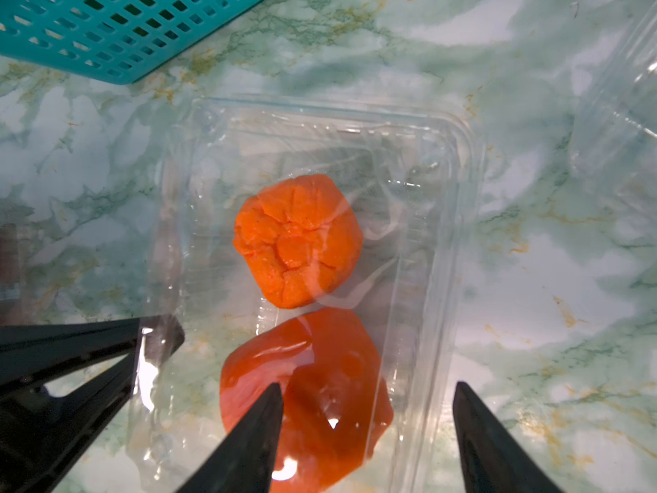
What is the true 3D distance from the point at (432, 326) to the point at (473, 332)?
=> The point at (432, 326) and the point at (473, 332) sit about 0.023 m from each other.
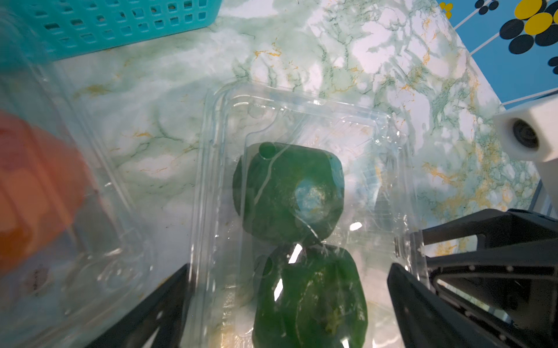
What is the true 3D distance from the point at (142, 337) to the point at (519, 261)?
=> The point at (142, 337) and the point at (519, 261) sit about 0.172 m from each other.
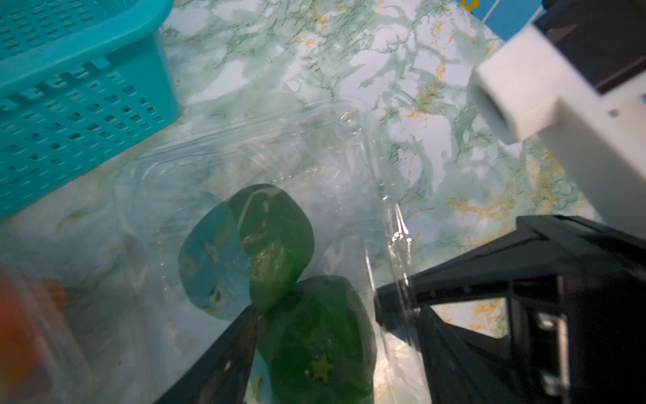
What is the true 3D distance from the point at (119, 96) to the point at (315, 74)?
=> The point at (119, 96) and the point at (315, 74) sit about 0.168 m from each other.
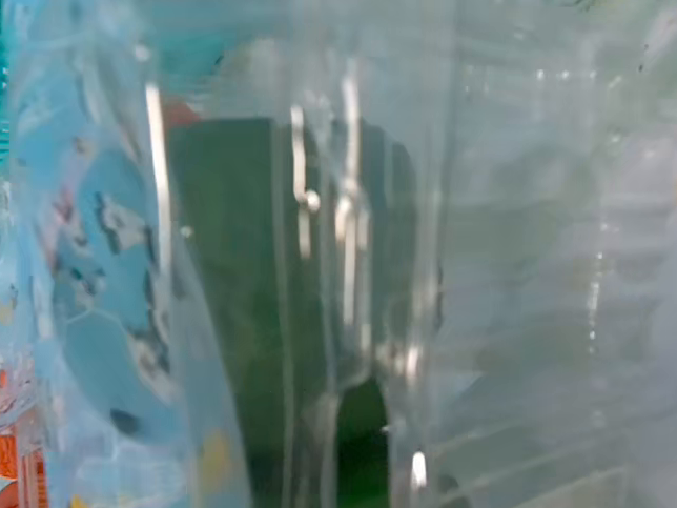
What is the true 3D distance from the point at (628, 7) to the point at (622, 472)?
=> The point at (628, 7) and the point at (622, 472) sit about 0.096 m from each other.
